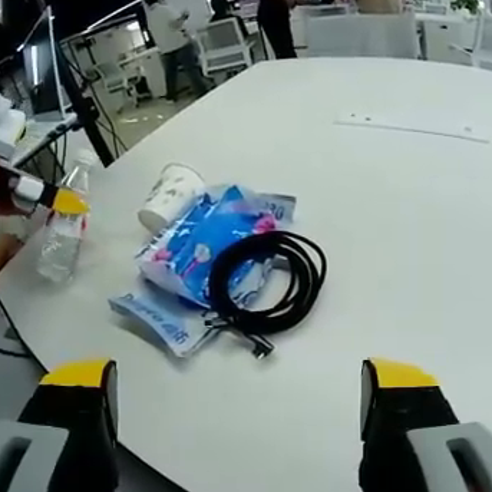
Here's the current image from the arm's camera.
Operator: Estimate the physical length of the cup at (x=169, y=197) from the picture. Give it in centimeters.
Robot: 9.4 centimeters
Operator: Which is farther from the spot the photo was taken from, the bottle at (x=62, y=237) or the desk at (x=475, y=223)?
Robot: the bottle
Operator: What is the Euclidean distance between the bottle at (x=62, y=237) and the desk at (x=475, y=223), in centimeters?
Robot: 50.3 centimeters
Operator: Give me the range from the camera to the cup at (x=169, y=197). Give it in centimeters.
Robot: 36.5 centimeters
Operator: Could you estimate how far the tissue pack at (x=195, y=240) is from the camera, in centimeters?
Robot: 30.3 centimeters
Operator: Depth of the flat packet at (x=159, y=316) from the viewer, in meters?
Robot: 0.279 meters
